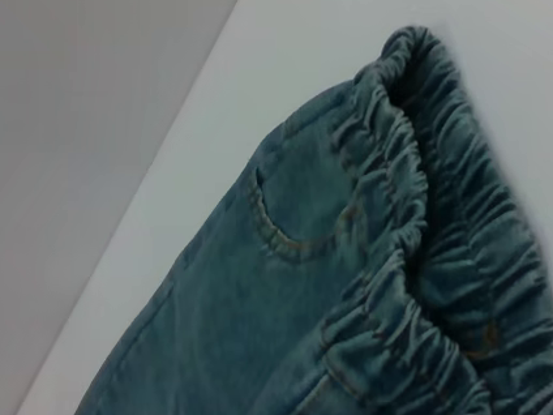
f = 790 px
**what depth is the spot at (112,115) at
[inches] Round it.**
20

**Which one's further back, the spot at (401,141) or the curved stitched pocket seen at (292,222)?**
curved stitched pocket seen at (292,222)

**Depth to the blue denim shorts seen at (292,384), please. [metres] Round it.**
0.26

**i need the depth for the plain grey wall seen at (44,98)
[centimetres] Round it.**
49

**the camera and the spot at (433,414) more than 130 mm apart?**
Yes

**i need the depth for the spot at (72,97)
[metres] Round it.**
0.50

